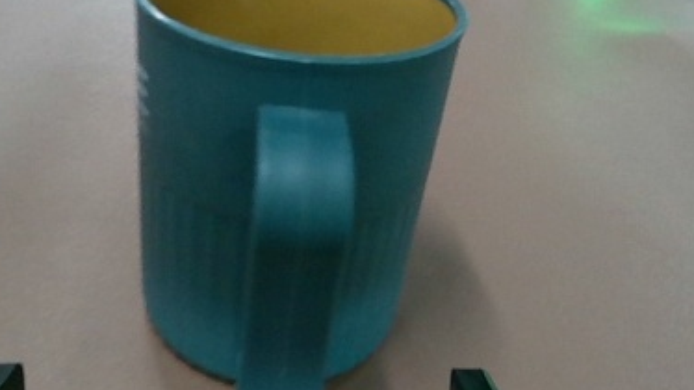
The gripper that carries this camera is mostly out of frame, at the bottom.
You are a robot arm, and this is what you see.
Prompt: Along the hand's own axes, what displacement gets it to the cup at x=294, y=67?
Response: right 0.01 meters, up 0.07 meters and back 0.02 meters

